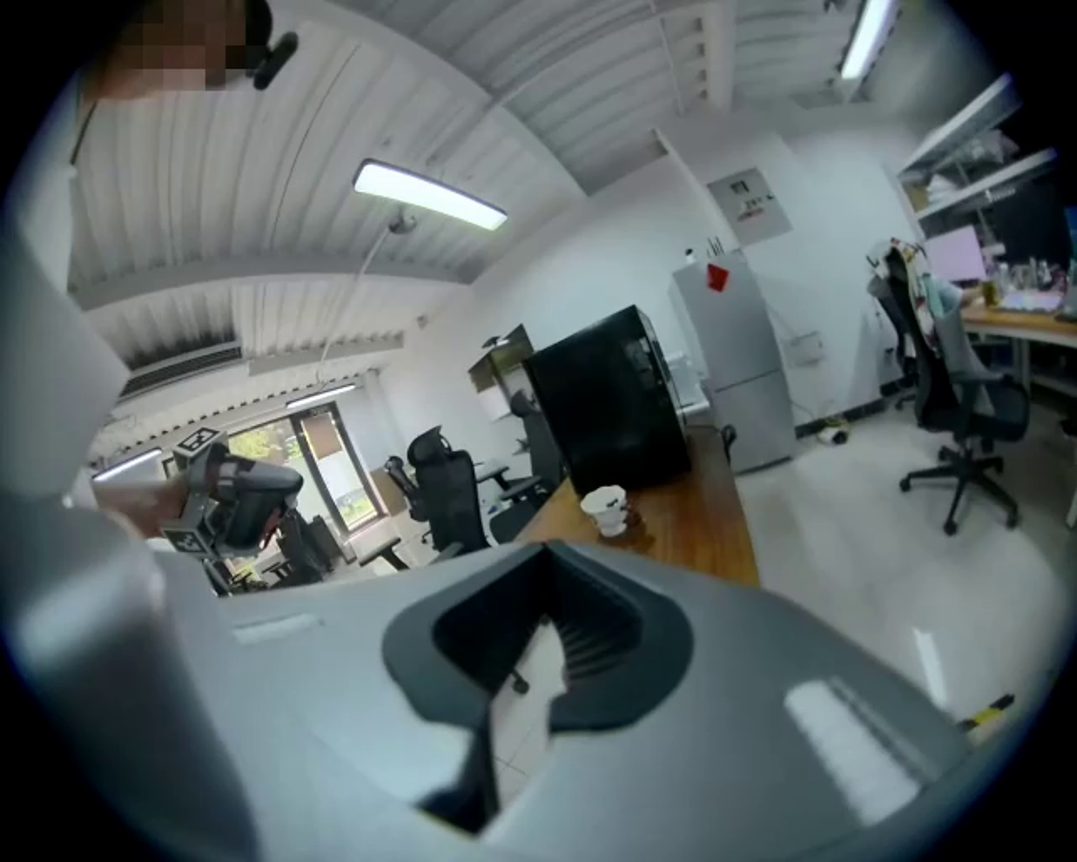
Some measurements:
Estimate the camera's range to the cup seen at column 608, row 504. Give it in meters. 0.548 meters
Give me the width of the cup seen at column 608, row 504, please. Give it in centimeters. 9.1 centimeters
